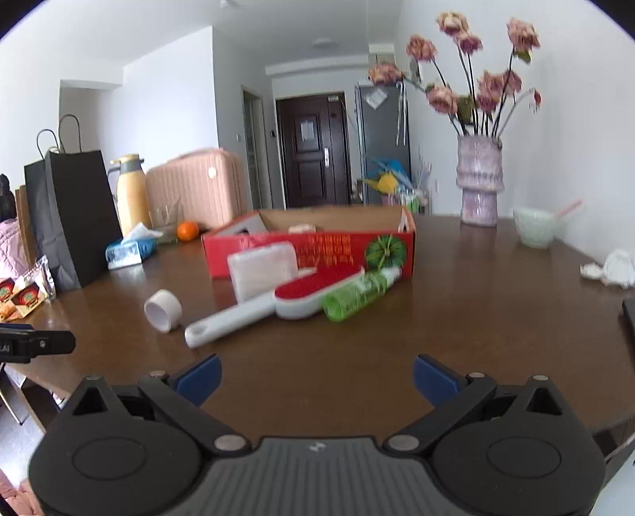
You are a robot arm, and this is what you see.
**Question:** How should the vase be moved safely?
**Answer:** Grip its body gently, keeping it upright

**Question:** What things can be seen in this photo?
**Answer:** A brown table holds a red cardboard box, a green bottle, a red-and-white brush-like item, a white roll, a vase of dried-looking pink flowers, a bowl, an orange fruit, a jug, a pink case and a black bag, with a dark door behind and a gripper in front.

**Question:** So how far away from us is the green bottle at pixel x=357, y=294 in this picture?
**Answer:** Approx. 309 millimeters

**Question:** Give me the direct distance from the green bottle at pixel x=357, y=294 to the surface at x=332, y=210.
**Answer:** Approx. 329 millimeters

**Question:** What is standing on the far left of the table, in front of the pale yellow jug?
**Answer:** A black paper bag

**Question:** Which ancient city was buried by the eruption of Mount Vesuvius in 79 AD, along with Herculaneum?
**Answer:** The Roman city of Pompeii was buried by that eruption.

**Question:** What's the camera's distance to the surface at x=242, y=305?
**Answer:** Approx. 318 millimeters

